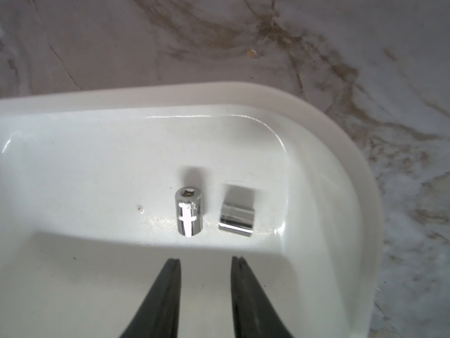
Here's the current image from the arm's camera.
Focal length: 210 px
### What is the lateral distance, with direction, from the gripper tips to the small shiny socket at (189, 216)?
left: 1.3 cm

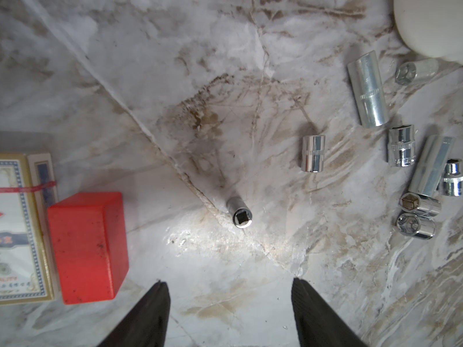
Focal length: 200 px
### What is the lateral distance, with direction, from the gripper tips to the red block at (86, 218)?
left: 8.0 cm

